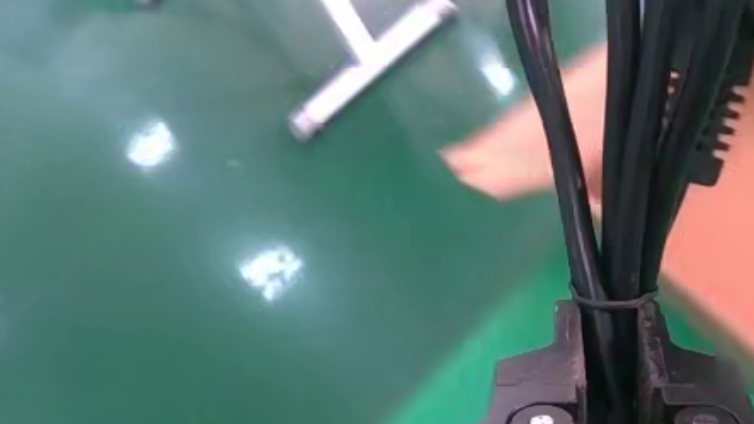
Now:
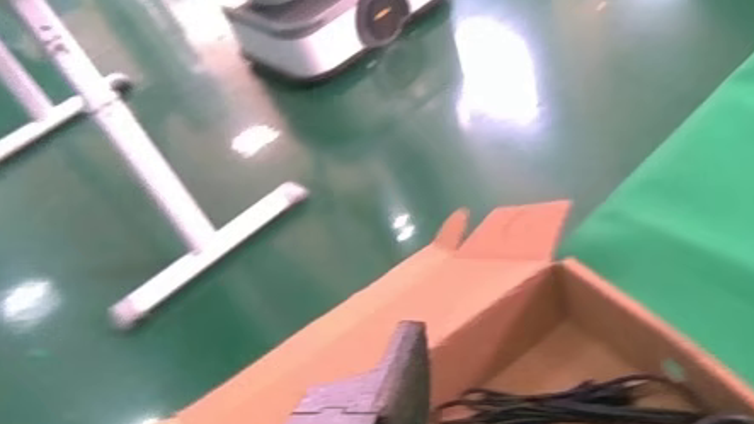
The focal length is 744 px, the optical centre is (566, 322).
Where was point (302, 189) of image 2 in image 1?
[450, 4]
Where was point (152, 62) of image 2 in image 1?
out of view
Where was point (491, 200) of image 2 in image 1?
hidden
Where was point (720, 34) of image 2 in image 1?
out of view
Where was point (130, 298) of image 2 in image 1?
[306, 109]
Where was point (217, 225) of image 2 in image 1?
[374, 37]
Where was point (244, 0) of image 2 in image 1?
out of view
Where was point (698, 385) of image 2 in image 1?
out of view
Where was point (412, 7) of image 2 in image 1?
out of view
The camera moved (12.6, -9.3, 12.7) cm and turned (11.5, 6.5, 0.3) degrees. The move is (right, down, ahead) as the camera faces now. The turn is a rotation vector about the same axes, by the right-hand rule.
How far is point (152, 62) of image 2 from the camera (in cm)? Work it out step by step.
Match in image 1: out of view, so can't triangulate
Depth ≈ 237.9 cm
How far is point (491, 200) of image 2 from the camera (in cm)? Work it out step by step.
Match in image 1: hidden, so can't triangulate
Depth ≈ 178.6 cm
